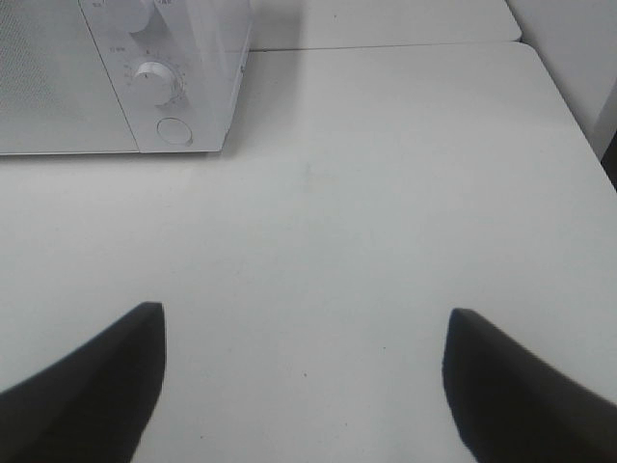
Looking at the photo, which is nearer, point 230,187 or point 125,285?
point 125,285

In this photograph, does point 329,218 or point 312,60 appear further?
point 312,60

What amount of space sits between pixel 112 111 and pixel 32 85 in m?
0.076

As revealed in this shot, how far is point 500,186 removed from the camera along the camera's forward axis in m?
0.497

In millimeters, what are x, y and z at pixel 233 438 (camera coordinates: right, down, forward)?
(-54, 161, 348)

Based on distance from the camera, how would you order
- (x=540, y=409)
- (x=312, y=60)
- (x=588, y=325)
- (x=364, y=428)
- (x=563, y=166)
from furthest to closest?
(x=312, y=60) > (x=563, y=166) > (x=588, y=325) > (x=364, y=428) > (x=540, y=409)

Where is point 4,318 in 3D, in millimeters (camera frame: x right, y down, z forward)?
(-266, 91, 425)

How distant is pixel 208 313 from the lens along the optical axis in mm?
418

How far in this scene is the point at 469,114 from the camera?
1.905ft

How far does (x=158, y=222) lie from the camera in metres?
0.491

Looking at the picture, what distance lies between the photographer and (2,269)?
46.1 cm

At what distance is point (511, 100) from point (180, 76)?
1.286 ft

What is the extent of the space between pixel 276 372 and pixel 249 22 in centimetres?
50.2

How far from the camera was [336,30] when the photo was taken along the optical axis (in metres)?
0.729

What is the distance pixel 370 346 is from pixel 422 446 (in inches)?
3.15

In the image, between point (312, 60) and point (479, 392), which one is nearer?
point (479, 392)

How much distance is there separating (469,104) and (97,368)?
0.580 m

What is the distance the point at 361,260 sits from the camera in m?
0.445

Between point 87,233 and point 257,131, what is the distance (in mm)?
221

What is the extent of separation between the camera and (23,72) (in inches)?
18.37

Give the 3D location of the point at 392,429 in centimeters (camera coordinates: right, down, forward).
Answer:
(6.0, 15.3, 34.5)

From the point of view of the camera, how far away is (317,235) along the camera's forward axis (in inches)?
18.38

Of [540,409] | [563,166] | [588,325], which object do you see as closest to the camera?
[540,409]
